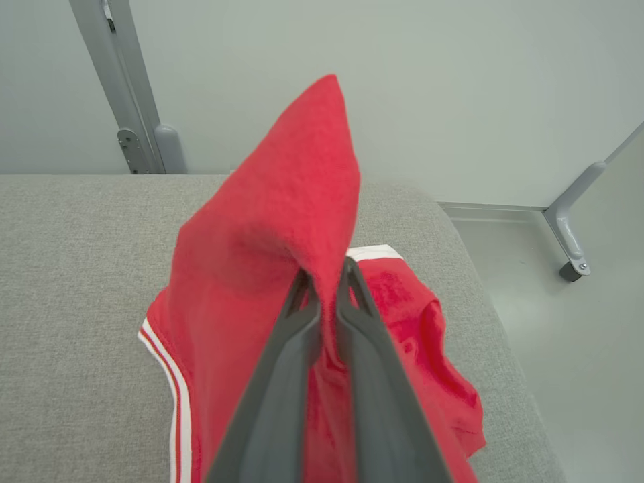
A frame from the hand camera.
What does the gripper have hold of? A red cloth with white trim
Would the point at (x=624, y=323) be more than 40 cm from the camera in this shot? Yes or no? yes
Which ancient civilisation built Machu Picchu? The Inca
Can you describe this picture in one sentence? A gripper is lifting a red piece of fabric with white trim from a grey surface, with pale panels and metal brackets behind it.
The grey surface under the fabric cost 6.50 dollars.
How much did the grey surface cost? 6.50 dollars
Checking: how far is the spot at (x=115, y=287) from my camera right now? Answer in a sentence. The camera is 27.5 cm from the spot at (x=115, y=287).
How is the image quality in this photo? The scene is evenly lit and mostly sharp, but the gripper and the nearest part of what it holds are blurry.
